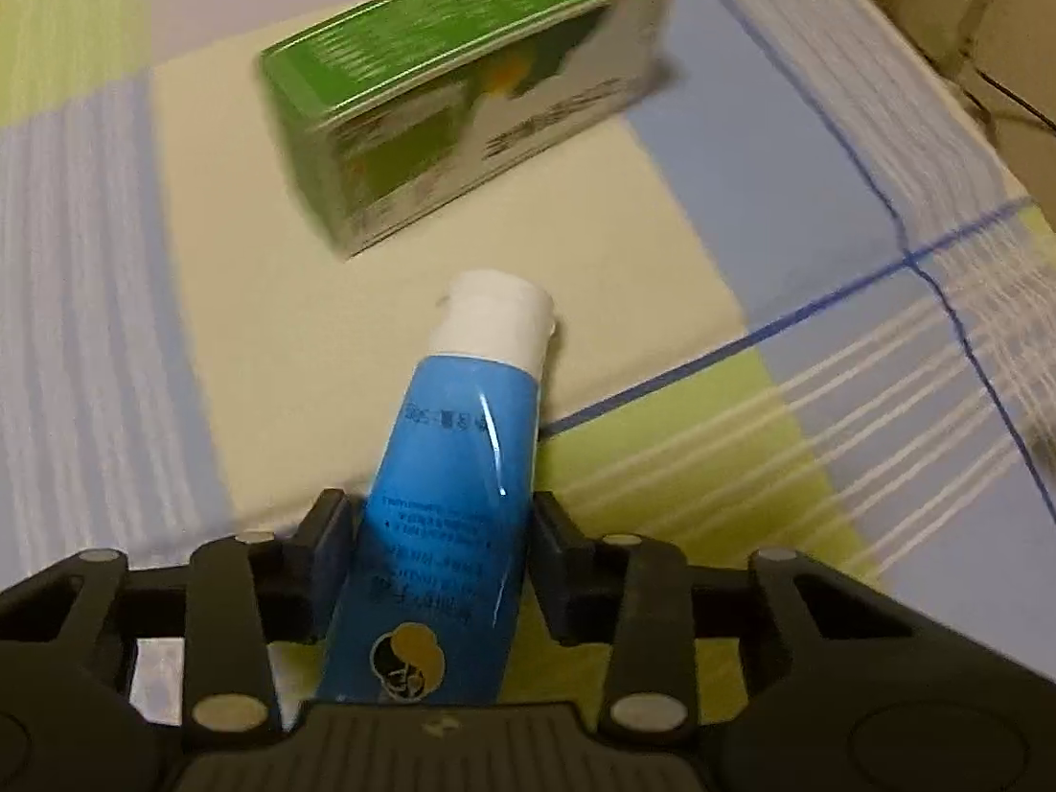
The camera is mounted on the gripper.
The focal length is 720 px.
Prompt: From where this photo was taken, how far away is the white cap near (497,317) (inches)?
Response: ~6.4 inches

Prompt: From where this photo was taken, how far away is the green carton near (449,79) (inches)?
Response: ~6.3 inches

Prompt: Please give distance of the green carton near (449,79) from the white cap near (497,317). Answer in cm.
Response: ~5.7 centimetres

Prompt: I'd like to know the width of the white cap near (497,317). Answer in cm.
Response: ~2.6 centimetres

